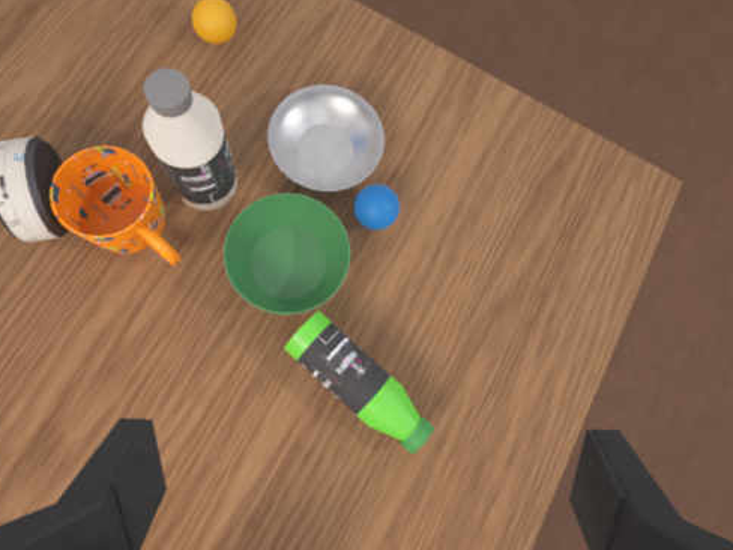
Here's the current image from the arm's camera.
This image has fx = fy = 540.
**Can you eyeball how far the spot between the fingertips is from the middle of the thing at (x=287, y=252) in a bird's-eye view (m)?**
about 0.143m

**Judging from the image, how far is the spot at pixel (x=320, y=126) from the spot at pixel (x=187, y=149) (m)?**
about 0.177m

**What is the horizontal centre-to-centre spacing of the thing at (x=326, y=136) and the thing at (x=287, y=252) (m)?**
about 0.123m

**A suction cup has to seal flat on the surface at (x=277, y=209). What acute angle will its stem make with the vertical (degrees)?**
about 62 deg

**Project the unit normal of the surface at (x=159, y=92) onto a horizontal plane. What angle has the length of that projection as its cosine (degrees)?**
about 90 deg

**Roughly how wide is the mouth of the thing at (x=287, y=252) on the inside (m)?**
about 0.107m

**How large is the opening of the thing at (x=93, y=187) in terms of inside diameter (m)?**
about 0.076m

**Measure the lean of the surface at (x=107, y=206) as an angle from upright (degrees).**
about 90 deg

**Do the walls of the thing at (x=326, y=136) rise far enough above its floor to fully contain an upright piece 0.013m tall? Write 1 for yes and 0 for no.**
1

